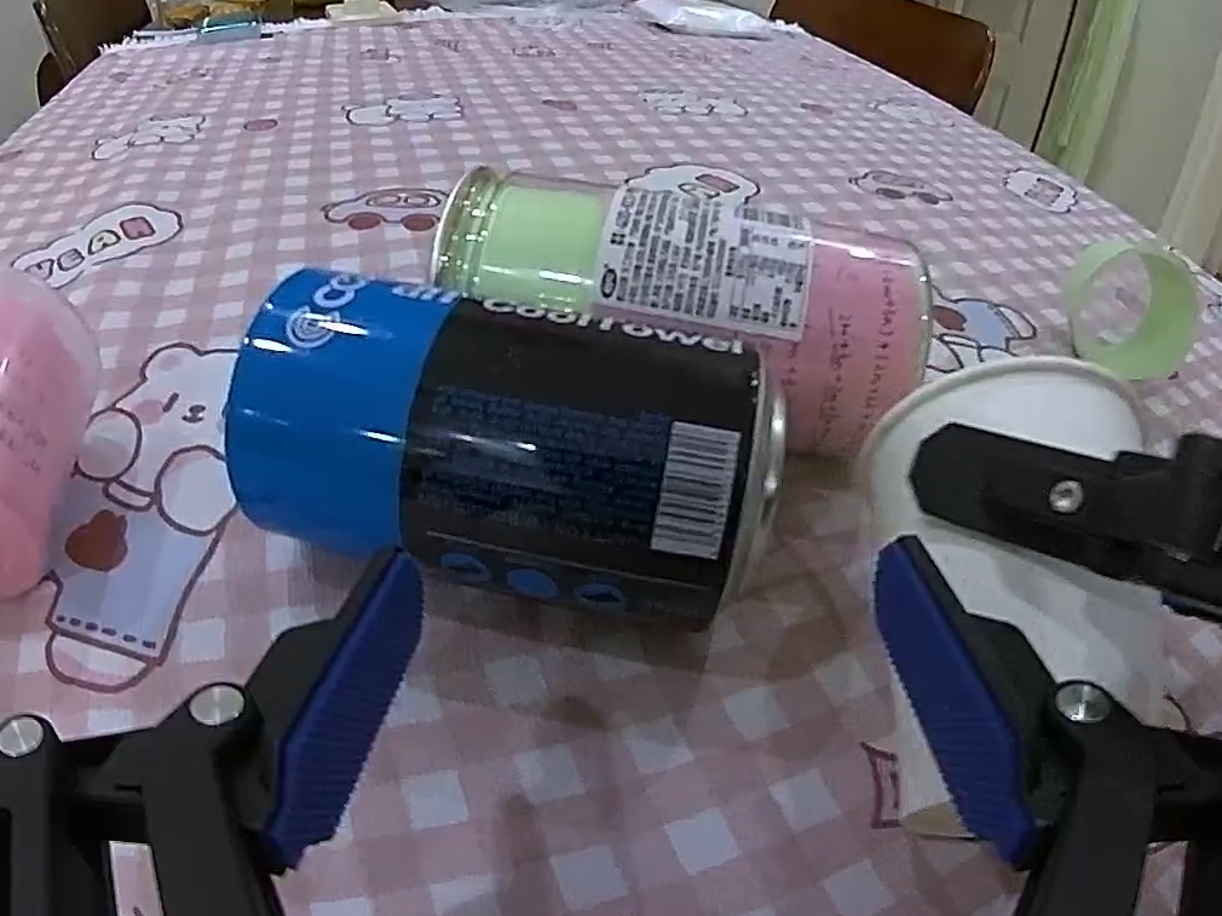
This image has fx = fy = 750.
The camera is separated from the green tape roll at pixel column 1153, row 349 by 290mm.
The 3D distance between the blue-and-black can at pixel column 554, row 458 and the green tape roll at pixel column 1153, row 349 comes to 298mm.
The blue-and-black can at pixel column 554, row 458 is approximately 58mm in width.
